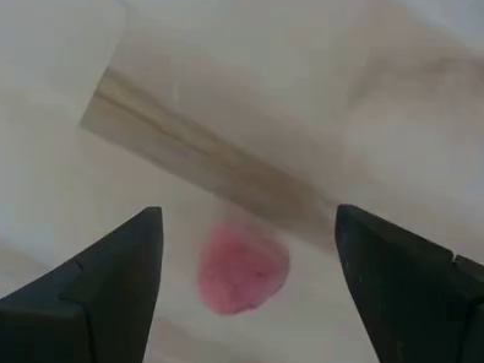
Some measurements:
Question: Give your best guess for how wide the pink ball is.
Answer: 1.3 inches

